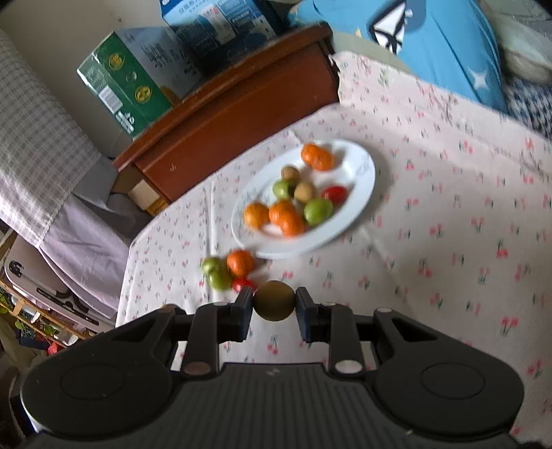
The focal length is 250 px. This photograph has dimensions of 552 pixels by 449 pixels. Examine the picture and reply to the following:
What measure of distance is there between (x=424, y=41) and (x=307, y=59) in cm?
27.5

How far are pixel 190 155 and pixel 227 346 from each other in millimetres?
378

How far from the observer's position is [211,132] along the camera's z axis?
0.460 m

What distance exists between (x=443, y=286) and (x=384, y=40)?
28.0 cm

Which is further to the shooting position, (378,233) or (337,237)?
(337,237)

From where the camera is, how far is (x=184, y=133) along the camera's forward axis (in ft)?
1.471

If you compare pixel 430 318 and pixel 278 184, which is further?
pixel 278 184

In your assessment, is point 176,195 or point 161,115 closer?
point 161,115

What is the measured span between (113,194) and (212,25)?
1.767 ft

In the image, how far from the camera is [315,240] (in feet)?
0.874

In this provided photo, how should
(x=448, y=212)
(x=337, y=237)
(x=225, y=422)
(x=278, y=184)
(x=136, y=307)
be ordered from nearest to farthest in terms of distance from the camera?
1. (x=225, y=422)
2. (x=448, y=212)
3. (x=337, y=237)
4. (x=278, y=184)
5. (x=136, y=307)

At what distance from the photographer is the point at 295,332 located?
22.4 centimetres

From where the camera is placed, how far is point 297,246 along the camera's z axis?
273 mm

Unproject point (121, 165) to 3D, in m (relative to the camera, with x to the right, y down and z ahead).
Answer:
(-0.310, -0.137, 0.450)

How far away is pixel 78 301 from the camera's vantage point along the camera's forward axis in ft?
2.373

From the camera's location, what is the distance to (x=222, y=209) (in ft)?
1.389

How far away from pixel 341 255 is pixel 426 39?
241mm

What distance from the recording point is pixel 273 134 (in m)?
0.489

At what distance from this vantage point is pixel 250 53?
1.770ft

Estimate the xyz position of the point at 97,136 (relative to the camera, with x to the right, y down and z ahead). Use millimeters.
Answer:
(-630, -342, 721)

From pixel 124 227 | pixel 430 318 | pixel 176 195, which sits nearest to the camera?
pixel 430 318

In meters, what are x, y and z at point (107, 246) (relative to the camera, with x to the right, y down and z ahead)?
(-0.472, 0.042, 0.627)

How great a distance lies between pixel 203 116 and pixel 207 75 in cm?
25.0
